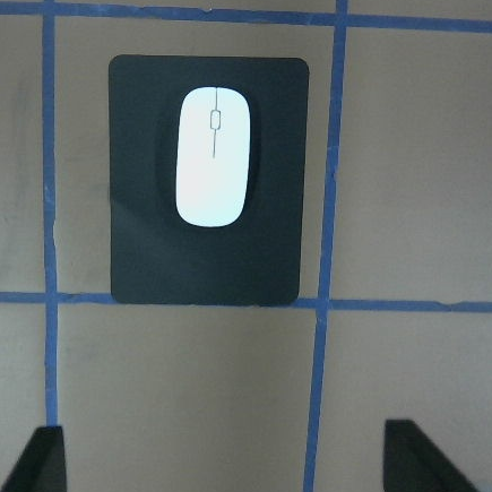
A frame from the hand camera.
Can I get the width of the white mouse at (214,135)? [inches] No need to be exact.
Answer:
Approx. 2 in
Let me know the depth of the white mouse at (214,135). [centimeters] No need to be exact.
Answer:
Approx. 42 cm
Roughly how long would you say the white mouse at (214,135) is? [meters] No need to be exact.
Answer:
Approx. 0.11 m
